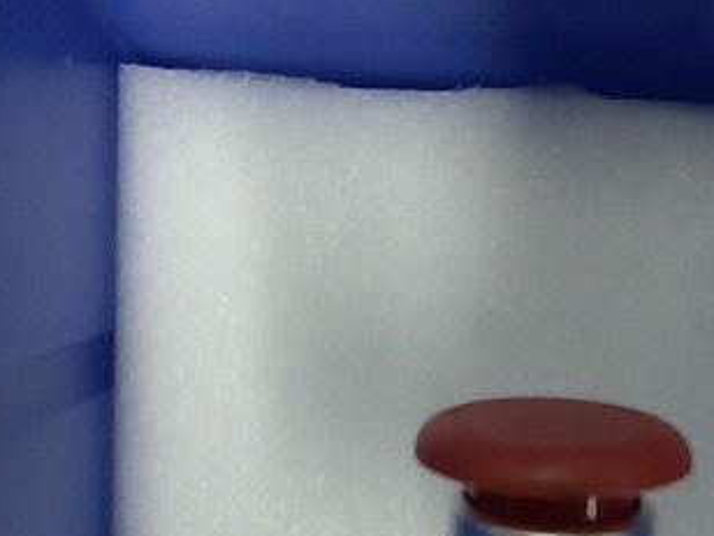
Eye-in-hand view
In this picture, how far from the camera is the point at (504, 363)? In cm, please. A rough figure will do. Depth: 20 cm.
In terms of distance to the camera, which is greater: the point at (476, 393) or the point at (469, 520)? The point at (476, 393) lies farther out.
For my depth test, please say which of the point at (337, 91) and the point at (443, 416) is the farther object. The more distant is the point at (337, 91).
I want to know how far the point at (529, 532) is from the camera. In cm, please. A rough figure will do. The point at (529, 532) sits about 14 cm away.
